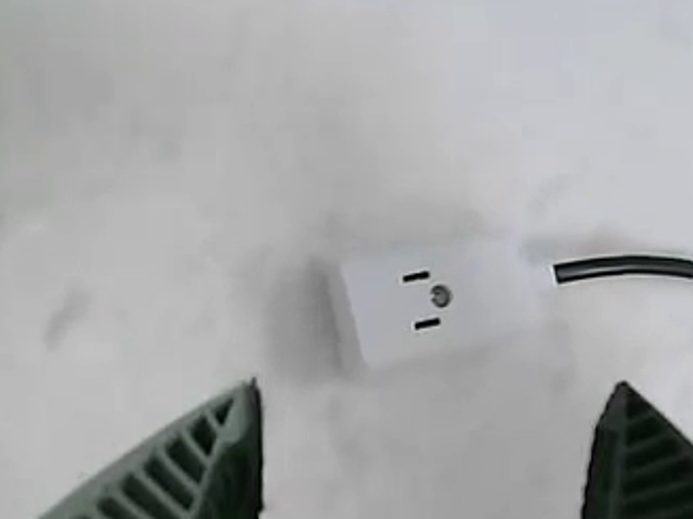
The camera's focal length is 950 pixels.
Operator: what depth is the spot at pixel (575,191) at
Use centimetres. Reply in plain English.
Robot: The depth of the spot at pixel (575,191) is 28.3 centimetres.
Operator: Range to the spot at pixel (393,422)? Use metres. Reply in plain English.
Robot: The range from the camera to the spot at pixel (393,422) is 0.260 metres.
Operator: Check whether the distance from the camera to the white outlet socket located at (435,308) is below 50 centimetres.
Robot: yes
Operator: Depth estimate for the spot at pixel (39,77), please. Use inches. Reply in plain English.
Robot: The spot at pixel (39,77) sits 10.4 inches from the camera.
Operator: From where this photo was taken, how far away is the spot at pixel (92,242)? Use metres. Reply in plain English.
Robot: Measured from the camera, the spot at pixel (92,242) is 0.257 metres away.
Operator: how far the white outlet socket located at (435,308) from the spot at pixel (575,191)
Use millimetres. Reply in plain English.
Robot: From the white outlet socket located at (435,308) to the spot at pixel (575,191) it is 62 millimetres.
